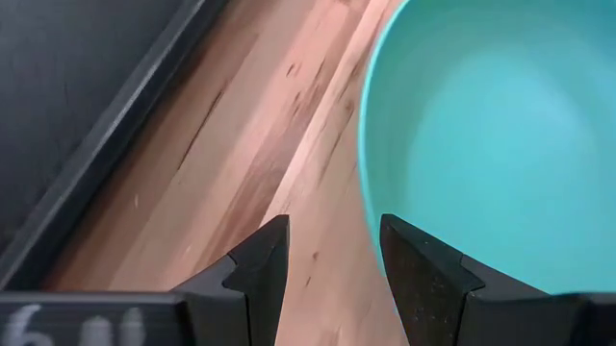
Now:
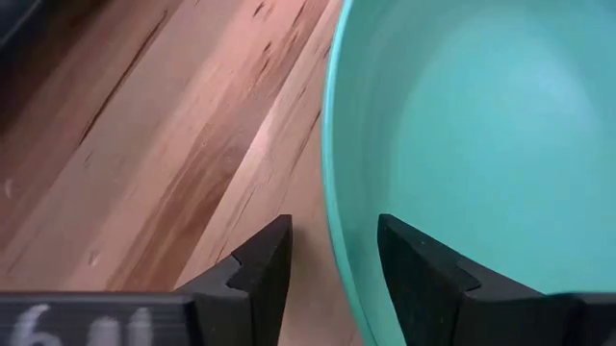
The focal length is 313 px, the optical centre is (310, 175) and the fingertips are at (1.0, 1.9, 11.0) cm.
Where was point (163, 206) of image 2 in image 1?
[228, 214]
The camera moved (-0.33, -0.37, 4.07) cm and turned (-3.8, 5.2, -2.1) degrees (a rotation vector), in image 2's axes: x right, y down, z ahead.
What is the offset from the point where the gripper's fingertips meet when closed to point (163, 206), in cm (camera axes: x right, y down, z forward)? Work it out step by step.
In image 1: (228, 214)
Lens distortion: small
With the camera's turn undone = (228, 214) rotated by (3.8, -5.2, 2.1) degrees = (196, 190)
Disparity in x = 196 - 163 = 33 px
Pixels from centre = 196 - 310 = -114 px
Depth = (focal length × move right - pixels from centre × move ahead) / disparity = (313 × (-0.33) - (-114) × 4.07) / 33 = (-103.29 - (-463.98)) / 33 = 360.69 / 33 = 10.9 cm
Right of the camera = (x - centre x) × depth / focal length = (163 - 310) × 10.9 / 313 = -5.1 cm
Down from the camera = (y - centre y) × depth / focal length = (206 - 175) × 10.9 / 313 = 1.1 cm
Offset = (right, down, depth) - fingertips = (-5.1, 1.1, 10.9) - (1.0, 1.9, 11.0) = (-6.1, -0.8, -0.1) cm
Between the fingers? no
